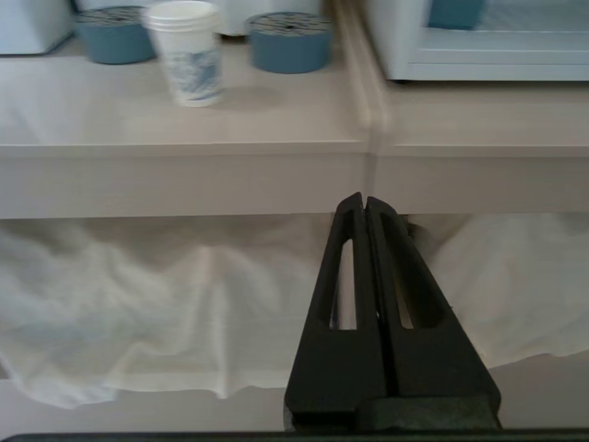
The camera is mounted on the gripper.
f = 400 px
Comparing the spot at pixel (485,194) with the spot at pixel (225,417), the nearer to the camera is the spot at pixel (485,194).
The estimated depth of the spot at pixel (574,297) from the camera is 69.1cm.
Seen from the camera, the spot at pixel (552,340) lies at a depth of 72.8cm.
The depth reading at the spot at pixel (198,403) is 80.8cm.
